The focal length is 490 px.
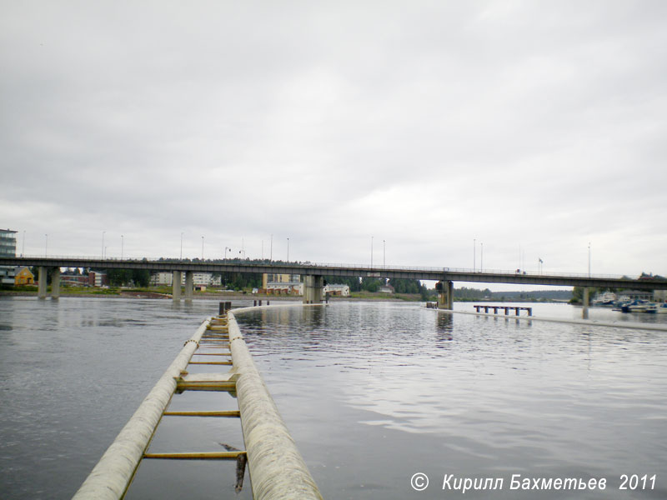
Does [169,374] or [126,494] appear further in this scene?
[169,374]

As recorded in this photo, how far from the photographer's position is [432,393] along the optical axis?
15992 millimetres

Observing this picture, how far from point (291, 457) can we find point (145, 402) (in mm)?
5883

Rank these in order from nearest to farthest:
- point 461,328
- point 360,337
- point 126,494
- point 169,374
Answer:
point 126,494 → point 169,374 → point 360,337 → point 461,328

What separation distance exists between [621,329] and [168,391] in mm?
57133

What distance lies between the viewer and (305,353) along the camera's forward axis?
86.0 ft

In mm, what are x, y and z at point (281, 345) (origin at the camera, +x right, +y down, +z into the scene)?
(-3200, 5862, 30156)

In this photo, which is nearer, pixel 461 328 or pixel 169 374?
pixel 169 374

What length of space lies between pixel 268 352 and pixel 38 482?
17.7 metres

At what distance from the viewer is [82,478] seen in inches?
341

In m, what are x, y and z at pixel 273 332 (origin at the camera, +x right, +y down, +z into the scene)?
(-4.75, 6.61, 39.12)

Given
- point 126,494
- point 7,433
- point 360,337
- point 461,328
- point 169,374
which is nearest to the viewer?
point 126,494

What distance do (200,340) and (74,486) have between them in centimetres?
2312

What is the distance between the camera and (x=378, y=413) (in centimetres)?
1324

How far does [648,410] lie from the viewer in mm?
14242

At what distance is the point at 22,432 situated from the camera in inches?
444

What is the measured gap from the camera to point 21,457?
31.6 feet

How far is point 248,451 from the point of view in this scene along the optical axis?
8188 mm

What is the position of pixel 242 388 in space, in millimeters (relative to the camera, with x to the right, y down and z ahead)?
(-2475, 3763, 13312)

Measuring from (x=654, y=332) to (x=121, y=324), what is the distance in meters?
54.1

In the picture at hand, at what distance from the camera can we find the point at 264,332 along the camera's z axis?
3956 cm

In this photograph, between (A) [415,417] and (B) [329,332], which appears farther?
(B) [329,332]

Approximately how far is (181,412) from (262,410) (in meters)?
3.15
